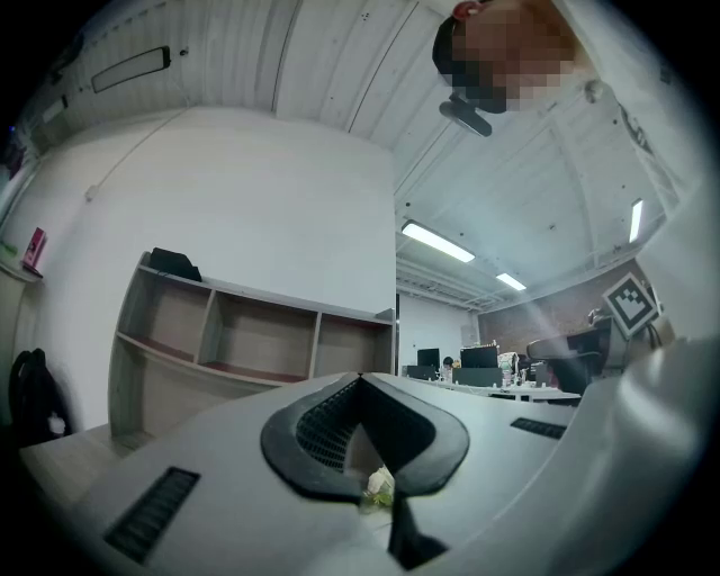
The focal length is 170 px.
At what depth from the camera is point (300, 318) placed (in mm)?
533

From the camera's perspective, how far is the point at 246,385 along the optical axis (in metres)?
0.38

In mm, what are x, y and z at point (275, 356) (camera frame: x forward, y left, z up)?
(463, 253, -195)

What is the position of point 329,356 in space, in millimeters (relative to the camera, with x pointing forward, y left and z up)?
(515, 96, -206)

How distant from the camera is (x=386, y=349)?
57.3cm

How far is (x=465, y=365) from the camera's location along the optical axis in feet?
6.88

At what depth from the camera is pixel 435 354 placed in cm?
277.9

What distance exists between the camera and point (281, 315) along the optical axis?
510mm

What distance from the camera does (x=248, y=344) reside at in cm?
44.7

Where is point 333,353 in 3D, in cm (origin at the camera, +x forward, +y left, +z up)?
(52.2, 8.2, -20.1)

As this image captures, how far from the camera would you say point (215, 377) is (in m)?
0.35

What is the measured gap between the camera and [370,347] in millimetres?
581
